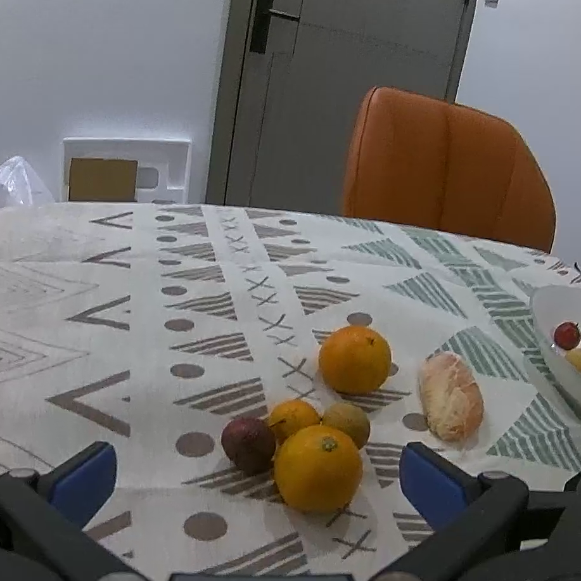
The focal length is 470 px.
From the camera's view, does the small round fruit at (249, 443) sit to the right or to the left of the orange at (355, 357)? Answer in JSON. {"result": "left"}
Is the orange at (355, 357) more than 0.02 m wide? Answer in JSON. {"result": true}
